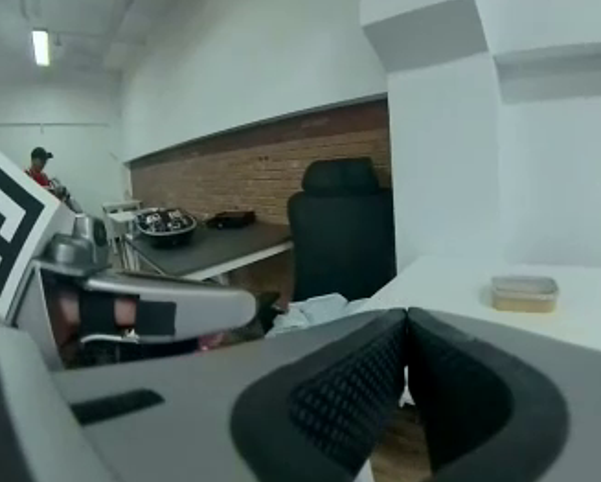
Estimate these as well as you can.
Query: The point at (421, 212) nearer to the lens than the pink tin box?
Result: Not in frame
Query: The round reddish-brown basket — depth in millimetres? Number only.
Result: No round reddish-brown basket in this image
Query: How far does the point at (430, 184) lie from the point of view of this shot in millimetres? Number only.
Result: 872
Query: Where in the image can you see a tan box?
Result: (524, 297)
